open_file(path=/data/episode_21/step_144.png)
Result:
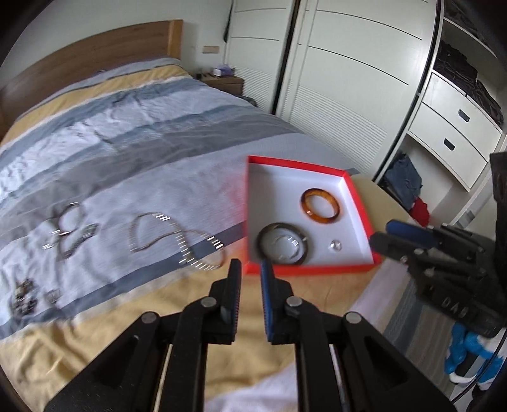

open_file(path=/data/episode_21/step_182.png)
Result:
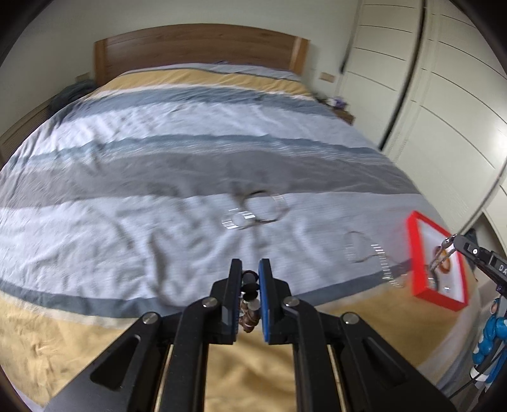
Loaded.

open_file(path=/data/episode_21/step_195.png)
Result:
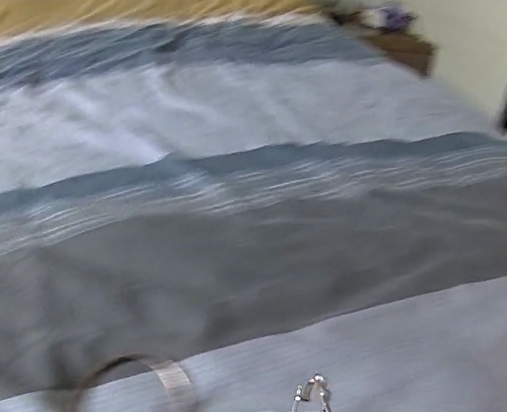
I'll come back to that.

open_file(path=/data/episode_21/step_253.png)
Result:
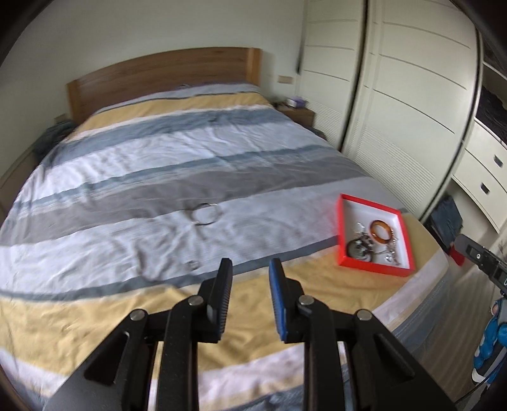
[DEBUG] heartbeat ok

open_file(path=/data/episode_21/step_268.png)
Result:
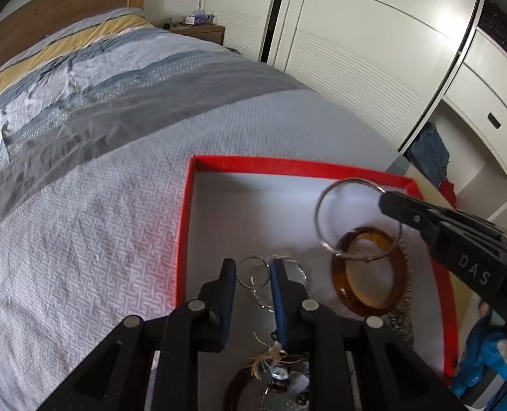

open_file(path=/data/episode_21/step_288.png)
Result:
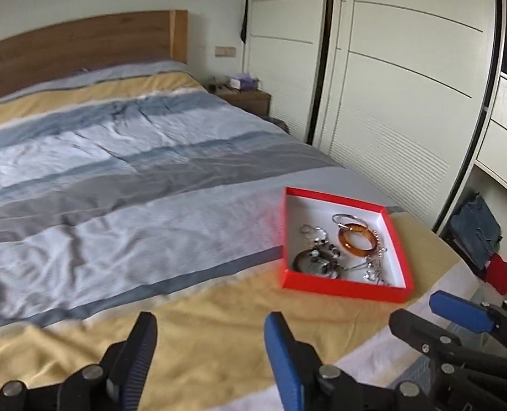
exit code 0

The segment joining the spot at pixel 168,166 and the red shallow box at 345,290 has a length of 17.9 inches.
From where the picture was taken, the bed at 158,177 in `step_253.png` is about 22.2 inches away.
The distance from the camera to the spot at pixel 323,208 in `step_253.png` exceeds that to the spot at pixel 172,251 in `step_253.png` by 4.5 inches.
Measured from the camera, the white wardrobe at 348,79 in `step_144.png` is 31.7 inches away.
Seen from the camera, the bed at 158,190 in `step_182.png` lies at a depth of 12.1 inches.
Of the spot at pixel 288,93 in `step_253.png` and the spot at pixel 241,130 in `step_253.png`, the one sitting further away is the spot at pixel 288,93 in `step_253.png`.
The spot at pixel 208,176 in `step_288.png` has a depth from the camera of 23.1 inches.
